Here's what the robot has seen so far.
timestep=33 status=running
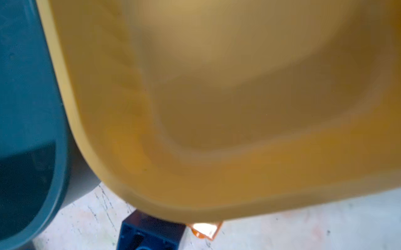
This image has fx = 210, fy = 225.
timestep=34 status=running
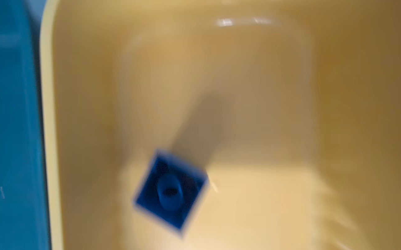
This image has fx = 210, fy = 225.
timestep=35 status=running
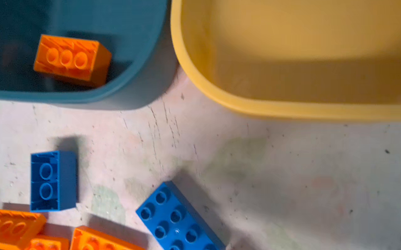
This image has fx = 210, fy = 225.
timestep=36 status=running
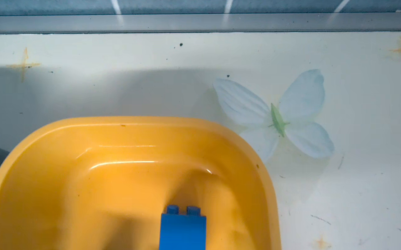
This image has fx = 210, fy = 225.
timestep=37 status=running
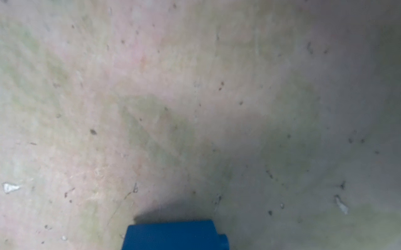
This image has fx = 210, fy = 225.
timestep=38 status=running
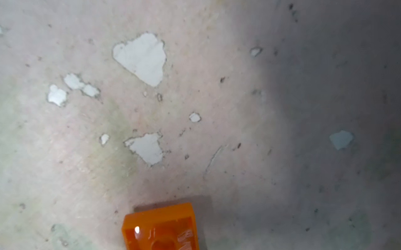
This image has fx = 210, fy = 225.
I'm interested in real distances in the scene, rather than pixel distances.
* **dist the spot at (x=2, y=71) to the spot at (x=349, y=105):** 149 millimeters
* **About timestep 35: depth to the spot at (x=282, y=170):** 157 millimeters
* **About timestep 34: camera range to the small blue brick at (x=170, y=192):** 111 millimeters
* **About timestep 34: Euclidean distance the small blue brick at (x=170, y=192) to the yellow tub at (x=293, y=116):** 100 millimeters
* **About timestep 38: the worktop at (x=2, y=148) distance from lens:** 79 millimeters
